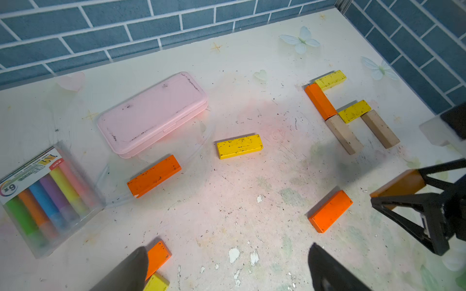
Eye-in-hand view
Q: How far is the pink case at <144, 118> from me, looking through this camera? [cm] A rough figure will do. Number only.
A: 30
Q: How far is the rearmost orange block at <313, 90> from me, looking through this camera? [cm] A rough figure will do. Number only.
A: 39
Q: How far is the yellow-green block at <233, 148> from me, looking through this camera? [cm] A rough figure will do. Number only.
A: 32
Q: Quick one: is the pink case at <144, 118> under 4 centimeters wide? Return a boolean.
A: false
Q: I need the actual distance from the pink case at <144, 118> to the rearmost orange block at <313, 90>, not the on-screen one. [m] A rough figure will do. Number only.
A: 0.37
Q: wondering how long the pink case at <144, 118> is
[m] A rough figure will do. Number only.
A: 0.19
